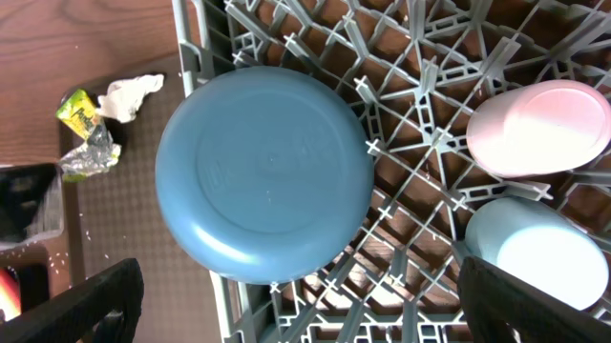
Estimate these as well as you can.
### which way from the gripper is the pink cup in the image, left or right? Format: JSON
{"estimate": "right"}

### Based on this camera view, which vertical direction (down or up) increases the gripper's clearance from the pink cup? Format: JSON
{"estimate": "down"}

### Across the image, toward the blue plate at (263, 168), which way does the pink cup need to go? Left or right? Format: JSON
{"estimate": "left"}

